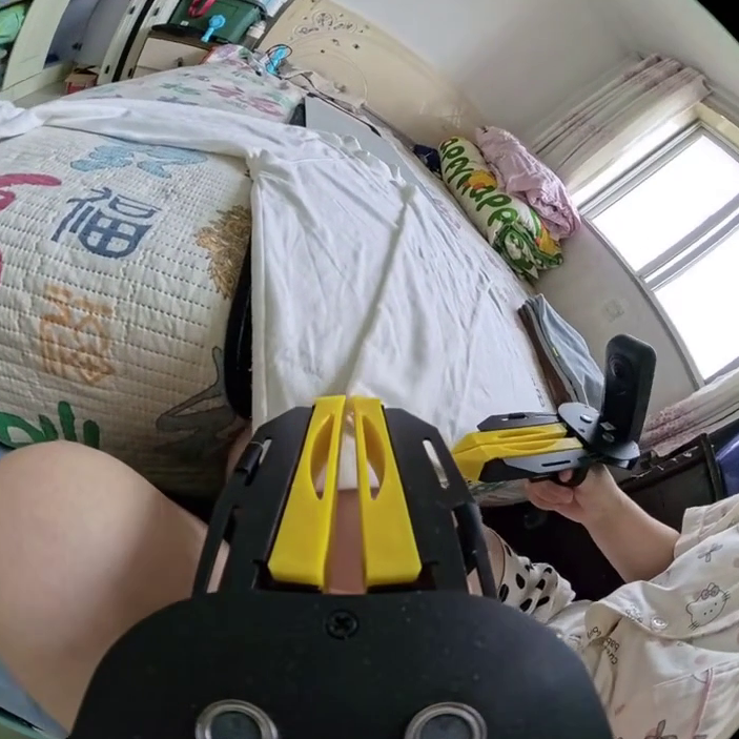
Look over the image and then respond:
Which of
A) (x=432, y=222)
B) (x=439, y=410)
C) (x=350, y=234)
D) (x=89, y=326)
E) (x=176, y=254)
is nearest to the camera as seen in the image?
(x=89, y=326)

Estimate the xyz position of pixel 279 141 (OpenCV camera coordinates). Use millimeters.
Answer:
(-161, -438, 454)

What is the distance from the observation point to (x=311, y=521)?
0.222 ft

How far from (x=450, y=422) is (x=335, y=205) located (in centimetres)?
35.0

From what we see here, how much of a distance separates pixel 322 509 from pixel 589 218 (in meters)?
2.734

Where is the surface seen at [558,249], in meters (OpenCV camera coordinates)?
(1.257, -0.808, 1.670)

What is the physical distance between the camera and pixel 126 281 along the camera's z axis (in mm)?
174

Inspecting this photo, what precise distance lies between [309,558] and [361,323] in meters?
0.253

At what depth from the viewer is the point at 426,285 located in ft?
1.496

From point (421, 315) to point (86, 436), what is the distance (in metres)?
0.410

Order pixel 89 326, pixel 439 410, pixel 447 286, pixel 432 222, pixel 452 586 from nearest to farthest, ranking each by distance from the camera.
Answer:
pixel 452 586 → pixel 89 326 → pixel 439 410 → pixel 447 286 → pixel 432 222

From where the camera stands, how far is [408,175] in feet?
3.268

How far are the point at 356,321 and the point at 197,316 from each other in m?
0.149

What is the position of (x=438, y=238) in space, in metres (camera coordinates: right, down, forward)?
(0.163, -0.306, 0.649)

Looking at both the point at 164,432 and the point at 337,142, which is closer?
the point at 164,432

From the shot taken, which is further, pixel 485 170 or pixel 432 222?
pixel 485 170

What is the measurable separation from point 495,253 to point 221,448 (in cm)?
167.3

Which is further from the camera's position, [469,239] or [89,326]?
[469,239]

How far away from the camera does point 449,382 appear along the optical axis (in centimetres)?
35.1

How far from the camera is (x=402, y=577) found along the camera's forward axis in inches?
2.22

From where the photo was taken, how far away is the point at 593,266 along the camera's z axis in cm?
154.4

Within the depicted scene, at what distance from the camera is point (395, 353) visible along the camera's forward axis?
30.6 cm

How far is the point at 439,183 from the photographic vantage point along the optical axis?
173.4 centimetres
